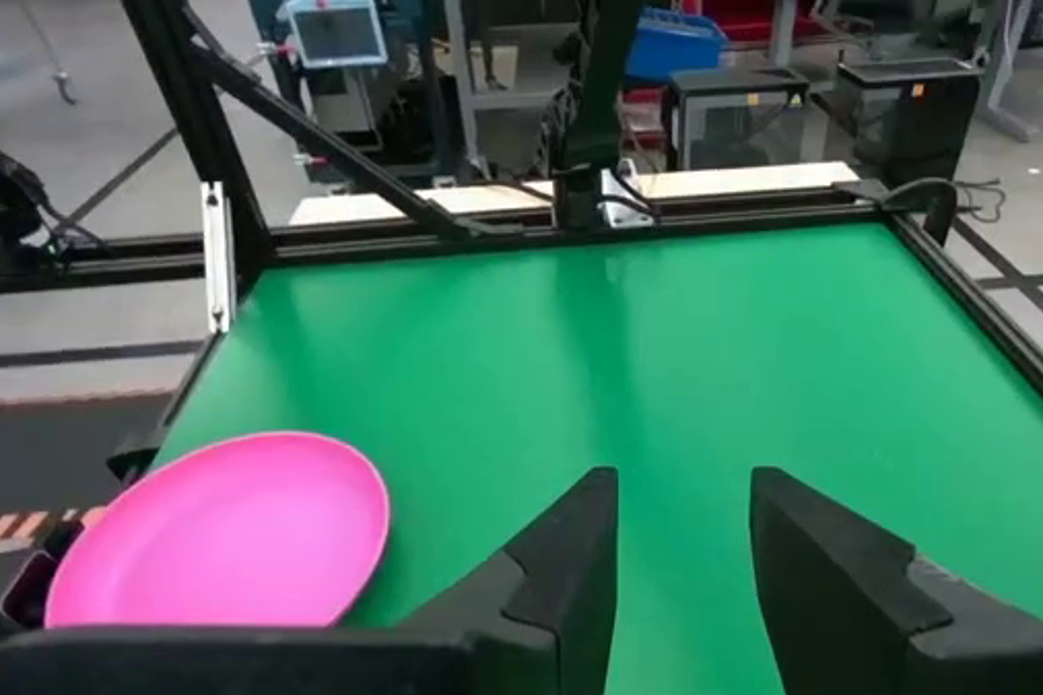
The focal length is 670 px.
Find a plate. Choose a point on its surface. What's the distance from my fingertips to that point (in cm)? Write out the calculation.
Where the fingertips would meet: at (687, 489), depth: about 10.9 cm
Plate: at (227, 526), depth: about 45.5 cm
Forward = object depth - fingertip depth = 45.5 - 10.9 = 34.6 cm
Right of the fingertips: about -28.1 cm
Down from the fingertips: about 8.5 cm
Straight-line distance = sqrt(forward^2 + right^2 + down^2) = sqrt(34.6^2 + (-28.1)^2 + 8.5^2) = 45.4 cm
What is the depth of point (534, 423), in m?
0.542
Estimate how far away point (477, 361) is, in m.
0.604
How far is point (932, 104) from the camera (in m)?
2.446
